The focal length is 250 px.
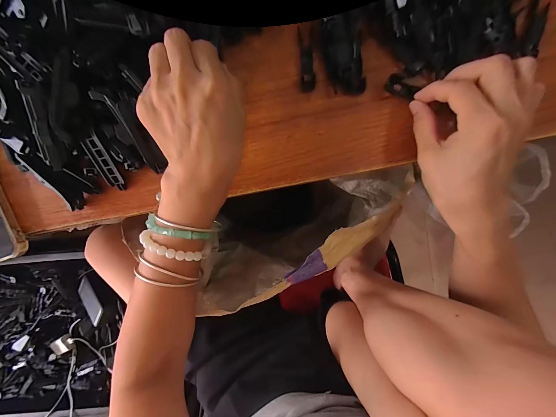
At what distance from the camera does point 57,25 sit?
0.194m

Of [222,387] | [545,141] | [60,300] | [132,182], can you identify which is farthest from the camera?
[545,141]

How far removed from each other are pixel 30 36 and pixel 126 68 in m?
0.071

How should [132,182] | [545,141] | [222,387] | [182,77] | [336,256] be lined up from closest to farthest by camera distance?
[182,77]
[132,182]
[336,256]
[222,387]
[545,141]

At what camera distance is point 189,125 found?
17.2 centimetres

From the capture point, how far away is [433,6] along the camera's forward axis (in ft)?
0.673

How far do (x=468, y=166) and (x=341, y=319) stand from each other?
0.803 feet

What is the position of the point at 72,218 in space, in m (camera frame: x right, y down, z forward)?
(-0.220, 0.011, 0.265)

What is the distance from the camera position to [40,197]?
0.264 meters

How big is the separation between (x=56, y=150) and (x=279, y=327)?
1.153 ft

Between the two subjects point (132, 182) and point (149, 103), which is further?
point (132, 182)

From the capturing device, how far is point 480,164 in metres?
0.178

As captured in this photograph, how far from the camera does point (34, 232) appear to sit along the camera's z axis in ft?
0.875

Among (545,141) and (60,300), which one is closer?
(60,300)

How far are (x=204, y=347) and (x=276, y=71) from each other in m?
0.373

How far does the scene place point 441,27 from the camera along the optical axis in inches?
8.32

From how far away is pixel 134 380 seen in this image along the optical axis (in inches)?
8.18

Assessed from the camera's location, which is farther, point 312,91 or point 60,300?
point 60,300

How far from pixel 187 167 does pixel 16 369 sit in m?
0.940

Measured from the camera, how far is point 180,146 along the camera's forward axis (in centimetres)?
18.0

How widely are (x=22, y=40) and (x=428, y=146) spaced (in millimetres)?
335

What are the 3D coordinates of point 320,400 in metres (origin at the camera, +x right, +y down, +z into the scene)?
(0.045, 0.205, 0.264)

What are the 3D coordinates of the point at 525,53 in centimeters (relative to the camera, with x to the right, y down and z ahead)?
(22.0, -13.8, 22.0)
